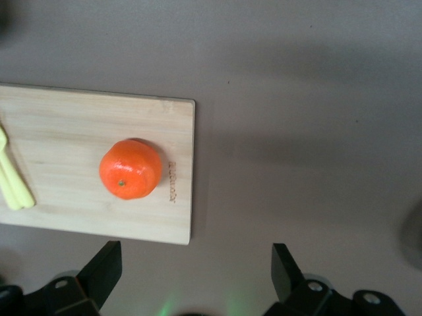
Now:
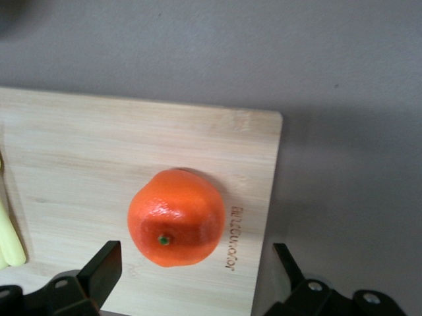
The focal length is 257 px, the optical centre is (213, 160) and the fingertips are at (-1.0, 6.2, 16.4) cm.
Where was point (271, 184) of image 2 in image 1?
[191, 146]
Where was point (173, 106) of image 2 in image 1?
[122, 98]
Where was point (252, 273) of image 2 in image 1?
[187, 203]
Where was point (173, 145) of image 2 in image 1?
[125, 124]
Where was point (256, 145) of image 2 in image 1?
[179, 122]
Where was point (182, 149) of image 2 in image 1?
[132, 126]
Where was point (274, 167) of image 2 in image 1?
[192, 136]
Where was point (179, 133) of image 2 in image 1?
[128, 115]
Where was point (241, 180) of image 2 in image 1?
[172, 145]
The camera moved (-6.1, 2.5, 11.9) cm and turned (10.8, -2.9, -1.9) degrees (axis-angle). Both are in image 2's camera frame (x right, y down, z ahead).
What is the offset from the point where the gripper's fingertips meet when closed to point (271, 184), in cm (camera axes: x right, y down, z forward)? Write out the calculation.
In image 1: (191, 146)
Lens distortion: small
Corrected for the turn = (191, 146) rotated by (-10.8, 2.9, 1.9) degrees = (204, 194)
Shift in x = 204 - 271 = -67 px
Pixels from centre = 204 - 213 = -9 px
Depth = (focal length * move right - pixels from centre * move ahead) / shift = (257 * (-6.1) - (-9) * 11.9) / (-67) = (-1567.7 - (-107.1)) / (-67) = -1460.6 / (-67) = 21.8 cm
Right of the camera = (x - centre x) * depth / focal length = (271 - 213) * 21.8 / 257 = 4.9 cm
Down from the camera = (y - centre y) * depth / focal length = (184 - 160) * 21.8 / 257 = 2.0 cm
Offset = (right, down, depth) - fingertips = (4.9, 2.0, 21.8) - (-1.0, 6.2, 16.4) = (5.9, -4.2, 5.4) cm
Would the fingertips close on that exact spot? no
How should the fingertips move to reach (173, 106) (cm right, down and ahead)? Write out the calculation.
In image 1: (122, 98)
Lens distortion: small
Corrected for the turn = (122, 98) rotated by (-10.8, 2.9, 1.9) degrees = (140, 146)
Shift in y = 146 - 106 = 40 px
Pixels from centre = 146 - 160 = -14 px
Depth = (focal length * move down - pixels from centre * move ahead) / shift = (257 * 2.5 - (-14) * 11.9) / 40 = (642.5 - (-166.6)) / 40 = 809.1 / 40 = 20.2 cm
Right of the camera = (x - centre x) * depth / focal length = (173 - 213) * 20.2 / 257 = -3.1 cm
Down from the camera = (y - centre y) * depth / focal length = (106 - 160) * 20.2 / 257 = -4.2 cm
Offset = (right, down, depth) - fingertips = (-3.1, -4.2, 20.2) - (-1.0, 6.2, 16.4) = (-2.1, -10.4, 3.8) cm
Would the fingertips close on that exact spot? no
